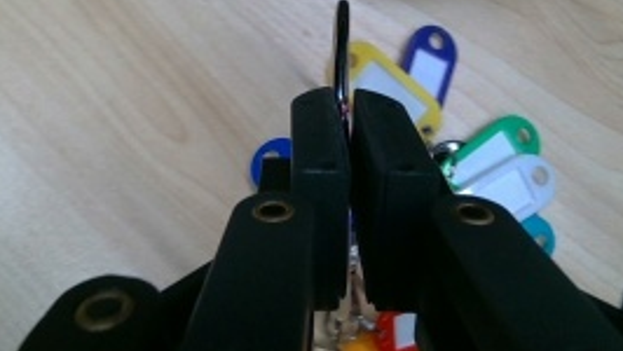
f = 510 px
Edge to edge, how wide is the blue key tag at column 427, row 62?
To grasp the blue key tag at column 427, row 62, the gripper must open about 1.9 cm.
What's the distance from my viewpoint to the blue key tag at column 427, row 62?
The blue key tag at column 427, row 62 is at a depth of 19.5 cm.
